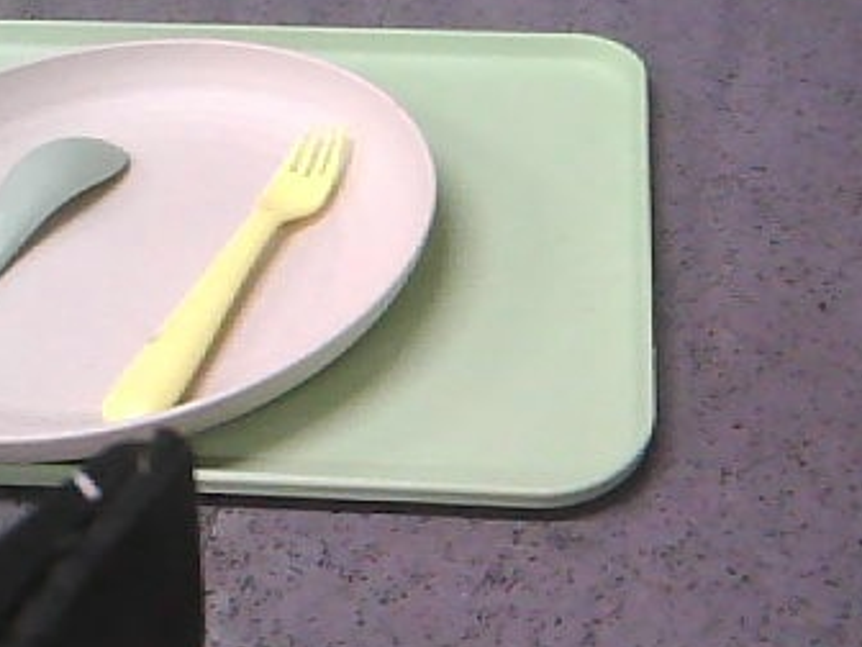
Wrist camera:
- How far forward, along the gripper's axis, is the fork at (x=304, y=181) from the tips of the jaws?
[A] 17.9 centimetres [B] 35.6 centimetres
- [B]
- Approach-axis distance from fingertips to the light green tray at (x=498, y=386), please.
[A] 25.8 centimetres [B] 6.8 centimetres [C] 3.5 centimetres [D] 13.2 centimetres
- [A]
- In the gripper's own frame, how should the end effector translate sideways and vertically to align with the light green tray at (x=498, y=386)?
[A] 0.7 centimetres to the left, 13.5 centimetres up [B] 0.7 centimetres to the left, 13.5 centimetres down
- [B]
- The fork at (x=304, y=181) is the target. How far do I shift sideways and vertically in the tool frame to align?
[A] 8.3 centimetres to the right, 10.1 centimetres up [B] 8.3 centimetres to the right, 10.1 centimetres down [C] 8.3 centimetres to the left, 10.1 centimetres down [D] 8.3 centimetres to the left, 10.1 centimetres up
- [C]
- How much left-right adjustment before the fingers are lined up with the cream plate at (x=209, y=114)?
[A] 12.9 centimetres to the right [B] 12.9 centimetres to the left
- [B]
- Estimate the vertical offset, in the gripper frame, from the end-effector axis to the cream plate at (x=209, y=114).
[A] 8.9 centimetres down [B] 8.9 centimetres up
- [A]
